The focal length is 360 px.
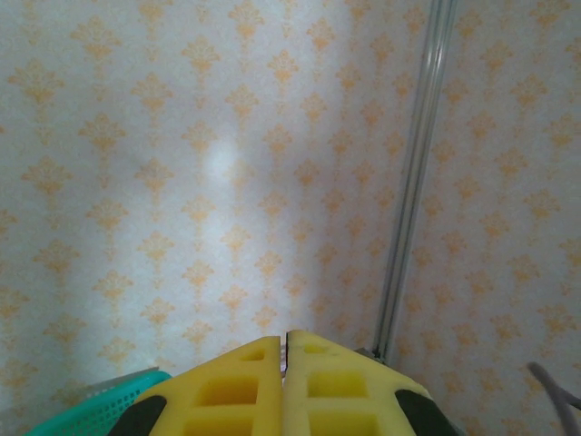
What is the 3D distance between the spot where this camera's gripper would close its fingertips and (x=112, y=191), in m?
0.52

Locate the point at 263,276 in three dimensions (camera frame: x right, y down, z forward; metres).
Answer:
(-0.045, 0.117, 0.723)

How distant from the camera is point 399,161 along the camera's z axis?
0.81 meters

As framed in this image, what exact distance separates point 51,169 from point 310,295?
546 mm

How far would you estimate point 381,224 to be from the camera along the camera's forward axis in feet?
2.77

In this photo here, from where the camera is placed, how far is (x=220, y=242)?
2.142ft

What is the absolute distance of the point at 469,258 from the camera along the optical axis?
2.397 ft

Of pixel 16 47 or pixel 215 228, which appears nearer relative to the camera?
pixel 16 47

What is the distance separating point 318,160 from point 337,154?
46 mm

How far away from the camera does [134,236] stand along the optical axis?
1.888ft

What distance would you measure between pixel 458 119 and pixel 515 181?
17.0 centimetres

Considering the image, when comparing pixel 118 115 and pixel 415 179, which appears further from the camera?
pixel 415 179

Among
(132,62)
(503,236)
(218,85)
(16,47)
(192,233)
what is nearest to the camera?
(16,47)

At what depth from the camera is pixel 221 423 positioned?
6.0cm

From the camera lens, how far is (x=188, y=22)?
522 mm

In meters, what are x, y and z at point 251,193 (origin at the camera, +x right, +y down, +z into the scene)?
(-0.063, -0.046, 0.655)

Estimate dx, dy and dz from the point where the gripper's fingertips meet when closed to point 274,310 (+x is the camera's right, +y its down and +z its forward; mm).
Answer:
(-26, 160, 670)

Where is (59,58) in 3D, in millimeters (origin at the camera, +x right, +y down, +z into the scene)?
(-296, -209, 461)

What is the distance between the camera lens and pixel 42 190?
0.49 meters

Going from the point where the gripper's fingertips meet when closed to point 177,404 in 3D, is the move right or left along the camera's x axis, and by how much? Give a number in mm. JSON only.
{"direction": "left", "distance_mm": 20}

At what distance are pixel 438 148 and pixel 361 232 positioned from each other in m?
0.25

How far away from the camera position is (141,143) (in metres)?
0.54

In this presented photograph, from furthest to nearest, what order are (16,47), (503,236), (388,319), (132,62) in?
(388,319) > (503,236) > (132,62) > (16,47)

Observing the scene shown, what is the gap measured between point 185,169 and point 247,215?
14.4 centimetres

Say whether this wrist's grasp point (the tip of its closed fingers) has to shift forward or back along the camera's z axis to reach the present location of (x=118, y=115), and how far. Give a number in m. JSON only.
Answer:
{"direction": "forward", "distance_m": 0.420}

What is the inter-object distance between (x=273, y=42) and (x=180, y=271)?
1.388 feet

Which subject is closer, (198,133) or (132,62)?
(132,62)
